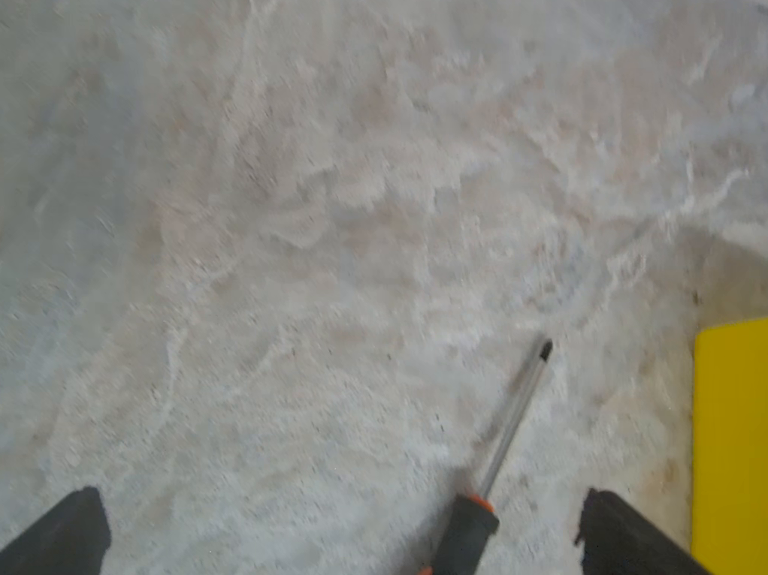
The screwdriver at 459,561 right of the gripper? yes
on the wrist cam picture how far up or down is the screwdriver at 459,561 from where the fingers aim Nudge it 16.6 centimetres down.
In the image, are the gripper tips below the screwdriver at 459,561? No.
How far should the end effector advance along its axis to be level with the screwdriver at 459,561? 8.8 centimetres.
